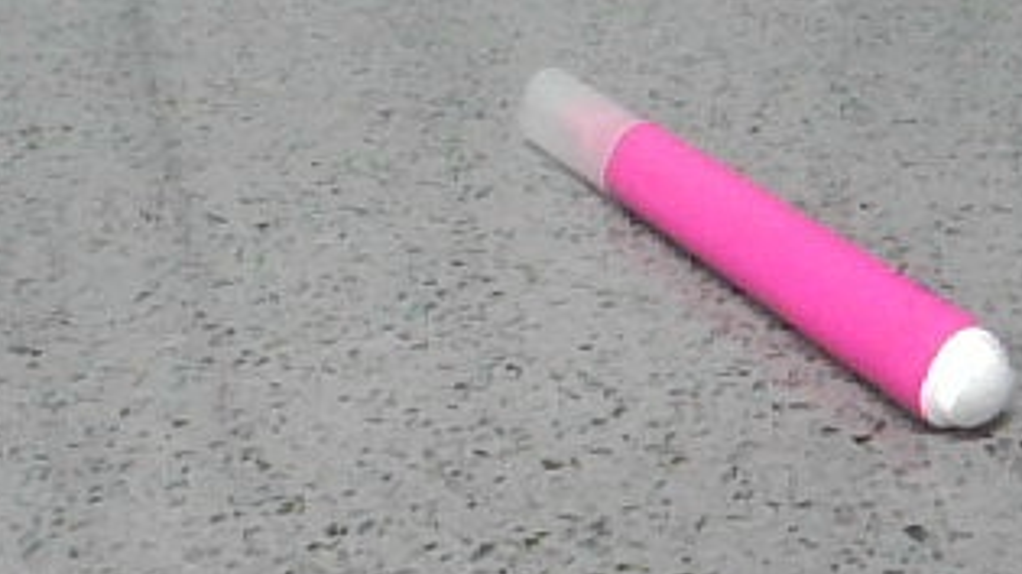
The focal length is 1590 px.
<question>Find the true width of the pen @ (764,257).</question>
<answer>1.6 cm.</answer>
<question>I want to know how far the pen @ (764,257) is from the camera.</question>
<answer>25.7 cm.</answer>
